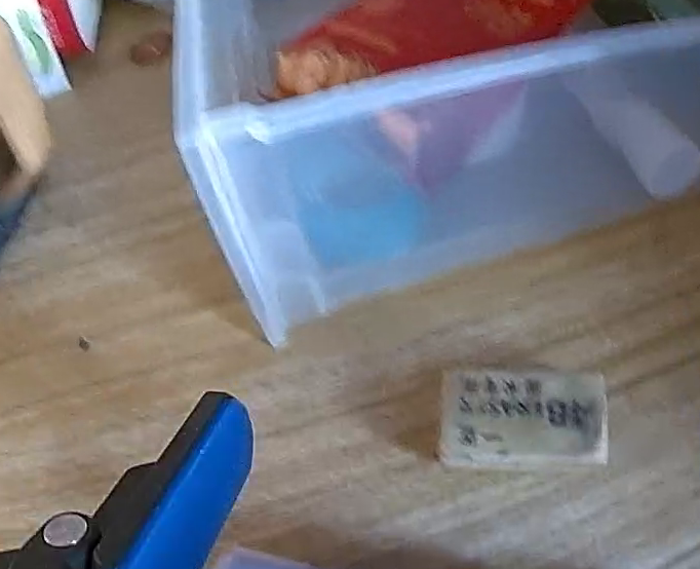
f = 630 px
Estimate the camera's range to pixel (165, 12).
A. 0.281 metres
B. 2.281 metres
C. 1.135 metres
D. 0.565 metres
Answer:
A
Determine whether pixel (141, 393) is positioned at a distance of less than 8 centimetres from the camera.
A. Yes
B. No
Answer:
B
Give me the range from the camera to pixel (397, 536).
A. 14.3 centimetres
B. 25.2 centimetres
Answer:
A
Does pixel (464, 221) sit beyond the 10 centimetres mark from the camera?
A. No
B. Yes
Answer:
B
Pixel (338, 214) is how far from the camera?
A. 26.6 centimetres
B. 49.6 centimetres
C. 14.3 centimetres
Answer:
C
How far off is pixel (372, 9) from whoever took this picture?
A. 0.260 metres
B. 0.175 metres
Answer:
B
